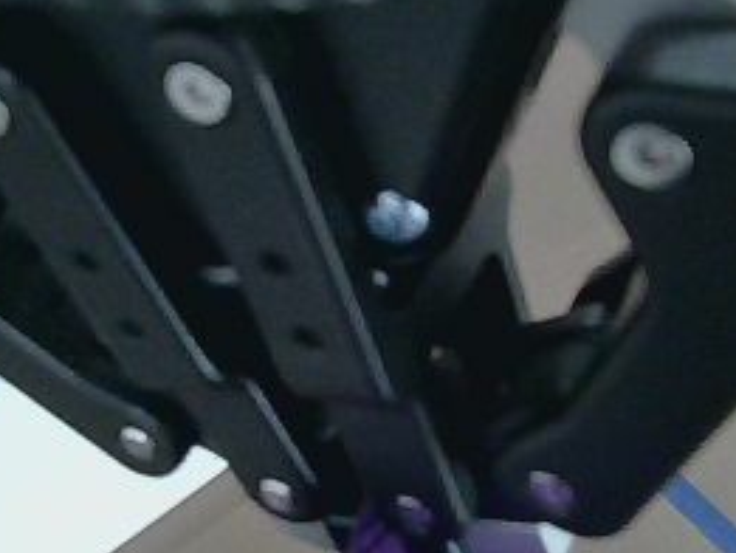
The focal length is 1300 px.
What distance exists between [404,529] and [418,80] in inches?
2.13

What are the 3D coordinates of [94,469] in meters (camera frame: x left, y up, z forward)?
(0.087, -0.061, 0.409)

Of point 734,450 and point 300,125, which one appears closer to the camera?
point 300,125

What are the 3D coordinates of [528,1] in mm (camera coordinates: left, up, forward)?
(-11, 19, 91)

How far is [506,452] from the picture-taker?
0.121m

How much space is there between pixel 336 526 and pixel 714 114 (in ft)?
0.259

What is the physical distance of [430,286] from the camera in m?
0.113

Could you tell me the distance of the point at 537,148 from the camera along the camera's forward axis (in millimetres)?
488

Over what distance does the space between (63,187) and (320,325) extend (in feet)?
0.083

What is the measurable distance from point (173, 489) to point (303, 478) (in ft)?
0.907

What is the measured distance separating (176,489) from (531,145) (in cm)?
18.7

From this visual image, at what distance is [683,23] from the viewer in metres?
0.087

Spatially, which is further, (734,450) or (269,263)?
(734,450)

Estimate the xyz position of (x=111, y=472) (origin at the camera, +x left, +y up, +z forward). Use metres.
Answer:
(0.081, -0.062, 0.409)

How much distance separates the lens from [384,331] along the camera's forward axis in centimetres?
11.3

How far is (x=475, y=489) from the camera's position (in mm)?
128

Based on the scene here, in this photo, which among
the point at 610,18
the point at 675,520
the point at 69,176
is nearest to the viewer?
the point at 610,18

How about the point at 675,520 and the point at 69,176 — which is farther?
the point at 675,520

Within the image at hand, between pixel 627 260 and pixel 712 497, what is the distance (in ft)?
1.078

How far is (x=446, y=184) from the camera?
104 millimetres

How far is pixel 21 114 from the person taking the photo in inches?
4.19

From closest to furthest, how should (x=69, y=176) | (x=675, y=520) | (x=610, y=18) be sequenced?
(x=610, y=18), (x=69, y=176), (x=675, y=520)

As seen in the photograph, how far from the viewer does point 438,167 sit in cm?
10.3
